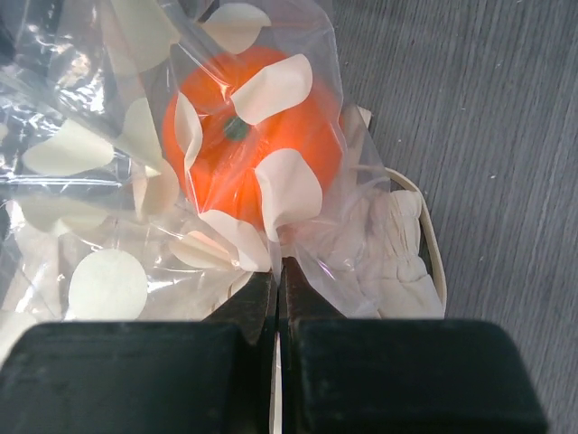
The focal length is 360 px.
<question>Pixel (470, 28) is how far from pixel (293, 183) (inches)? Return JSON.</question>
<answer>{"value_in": 6.1}</answer>
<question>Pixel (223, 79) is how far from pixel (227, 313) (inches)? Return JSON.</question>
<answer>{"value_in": 3.8}</answer>
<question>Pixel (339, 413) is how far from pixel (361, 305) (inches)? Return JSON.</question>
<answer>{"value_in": 5.2}</answer>
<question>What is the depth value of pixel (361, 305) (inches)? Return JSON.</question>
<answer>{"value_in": 6.1}</answer>
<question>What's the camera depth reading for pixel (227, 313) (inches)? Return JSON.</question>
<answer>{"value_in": 3.4}</answer>
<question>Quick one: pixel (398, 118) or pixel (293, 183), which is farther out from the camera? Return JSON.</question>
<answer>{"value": "pixel (398, 118)"}</answer>
